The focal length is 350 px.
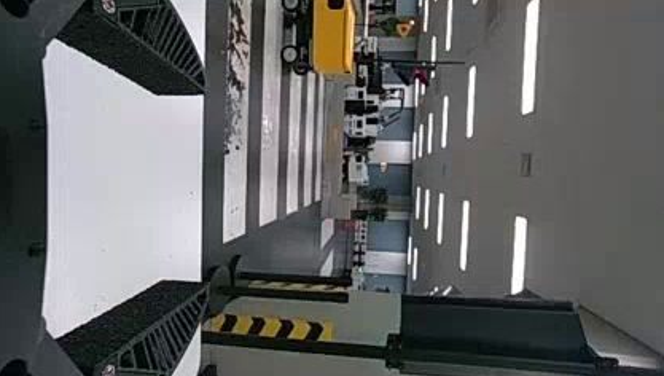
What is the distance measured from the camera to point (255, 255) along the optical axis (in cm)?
308.4

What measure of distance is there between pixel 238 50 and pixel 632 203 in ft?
9.40

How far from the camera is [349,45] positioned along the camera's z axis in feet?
11.95

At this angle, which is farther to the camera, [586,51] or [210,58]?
[586,51]

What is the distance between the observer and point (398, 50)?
1330.9cm

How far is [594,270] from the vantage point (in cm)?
254.8

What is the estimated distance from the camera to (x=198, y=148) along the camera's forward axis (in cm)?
56.7

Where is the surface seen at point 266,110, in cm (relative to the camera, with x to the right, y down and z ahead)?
(-60.5, -71.6, 320.4)

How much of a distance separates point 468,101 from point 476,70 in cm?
58.5

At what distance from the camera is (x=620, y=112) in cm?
235.5

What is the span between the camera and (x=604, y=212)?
2.47 meters

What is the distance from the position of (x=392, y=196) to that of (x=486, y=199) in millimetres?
8399

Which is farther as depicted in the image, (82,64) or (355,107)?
(355,107)

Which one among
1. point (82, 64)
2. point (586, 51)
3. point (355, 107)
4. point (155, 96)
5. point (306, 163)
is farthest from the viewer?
point (355, 107)

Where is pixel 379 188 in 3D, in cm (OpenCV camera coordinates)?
(185.9, 2.8, 1352.8)

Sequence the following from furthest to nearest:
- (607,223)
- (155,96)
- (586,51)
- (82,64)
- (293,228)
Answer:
(293,228)
(586,51)
(607,223)
(155,96)
(82,64)

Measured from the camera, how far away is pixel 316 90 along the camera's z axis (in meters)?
5.51

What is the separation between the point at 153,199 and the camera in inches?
17.99

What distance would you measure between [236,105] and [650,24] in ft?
9.04

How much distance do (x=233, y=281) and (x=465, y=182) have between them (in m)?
4.95

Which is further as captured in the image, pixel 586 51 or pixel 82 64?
pixel 586 51

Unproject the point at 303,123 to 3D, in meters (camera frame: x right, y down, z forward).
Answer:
(-0.387, -0.869, 4.658)

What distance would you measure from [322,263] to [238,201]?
464.2 centimetres
